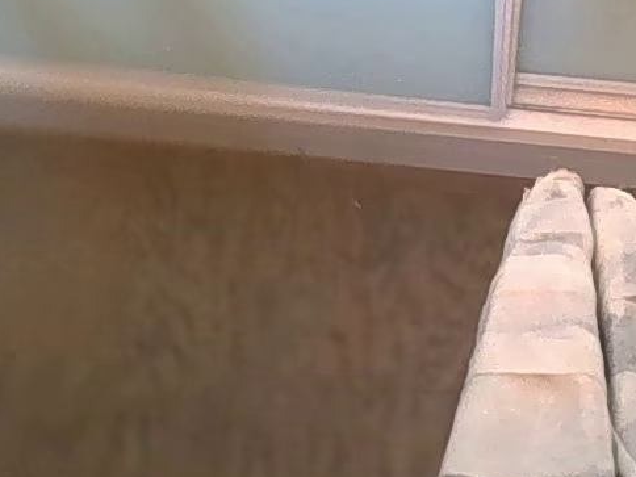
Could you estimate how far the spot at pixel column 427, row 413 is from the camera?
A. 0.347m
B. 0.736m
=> B
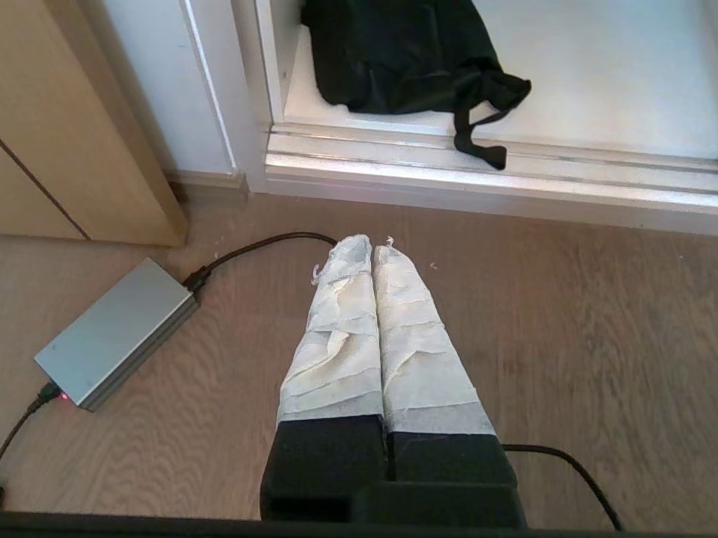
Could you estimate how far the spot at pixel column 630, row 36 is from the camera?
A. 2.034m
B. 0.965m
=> B
